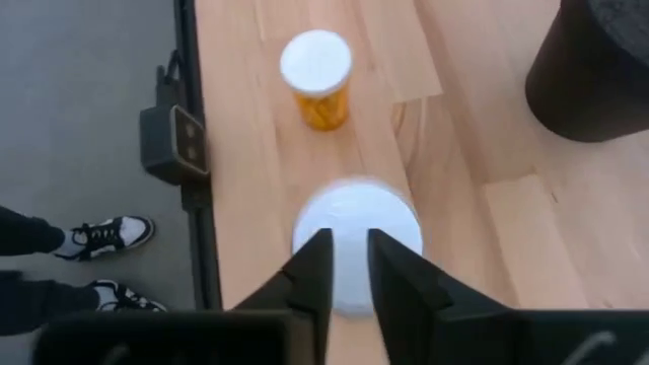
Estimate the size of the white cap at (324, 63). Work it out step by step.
True span ≈ 4.5 cm
Endpoints: (280, 63), (352, 63)
Span in the image = 352 - 280 = 72 px
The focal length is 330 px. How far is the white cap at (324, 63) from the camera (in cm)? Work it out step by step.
Distance = focal length × true span / span in the image = 330 × 4.5 / 72 = 20.6 cm
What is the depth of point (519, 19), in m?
0.272
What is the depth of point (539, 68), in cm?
22.4
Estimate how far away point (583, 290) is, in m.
0.216
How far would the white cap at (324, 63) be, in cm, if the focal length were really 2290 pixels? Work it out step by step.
Distance = focal length × true span / span in the image = 2290 × 4.5 / 72 = 143.1 cm
